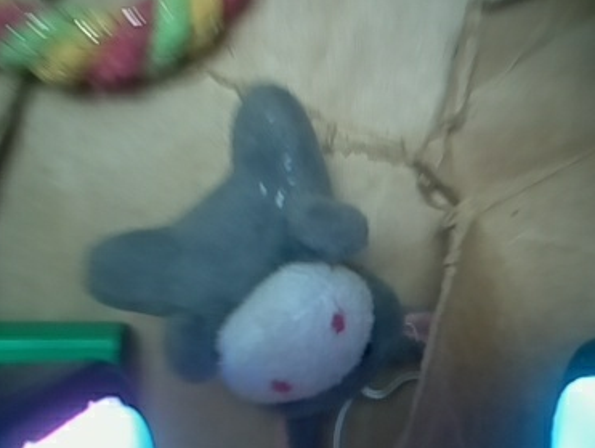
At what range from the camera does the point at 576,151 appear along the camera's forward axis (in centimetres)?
12.3

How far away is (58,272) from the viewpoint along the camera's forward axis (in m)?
0.14

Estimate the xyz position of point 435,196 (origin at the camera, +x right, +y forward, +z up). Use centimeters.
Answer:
(3.4, 12.9, 0.7)

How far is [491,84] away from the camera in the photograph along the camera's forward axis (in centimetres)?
12.2

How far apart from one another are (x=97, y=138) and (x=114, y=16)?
0.104 feet

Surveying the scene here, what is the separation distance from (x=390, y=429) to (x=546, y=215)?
6.6 centimetres

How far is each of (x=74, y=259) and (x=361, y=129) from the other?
0.08 meters

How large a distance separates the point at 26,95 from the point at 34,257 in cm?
4.2

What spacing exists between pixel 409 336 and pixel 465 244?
0.087ft

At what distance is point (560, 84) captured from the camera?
0.393 feet

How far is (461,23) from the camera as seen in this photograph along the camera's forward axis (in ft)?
0.41

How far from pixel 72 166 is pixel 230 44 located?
2.00 inches

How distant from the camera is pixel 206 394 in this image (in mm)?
136

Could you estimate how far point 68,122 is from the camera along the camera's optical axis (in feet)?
0.45

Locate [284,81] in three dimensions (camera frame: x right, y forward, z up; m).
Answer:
(-0.003, 0.131, 0.035)

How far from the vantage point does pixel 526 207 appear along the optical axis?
0.416ft

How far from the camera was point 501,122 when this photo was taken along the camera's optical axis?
0.404 ft

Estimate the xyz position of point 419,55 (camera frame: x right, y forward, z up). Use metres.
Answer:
(0.030, 0.127, 0.041)
